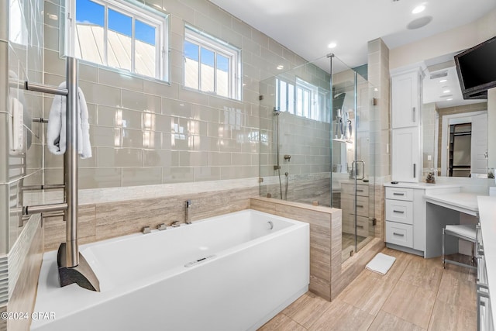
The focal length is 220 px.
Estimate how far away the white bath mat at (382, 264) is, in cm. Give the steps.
Opposite edges: (365, 267), (395, 257)
Actual size ≈ 38.0 cm
Size in pixels = √((395 − 365)² + (267 − 257)²) = 32 px
Depth = focal length × actual size ÷ size in pixels = 220 × 38.0 ÷ 32 = 261.2 cm
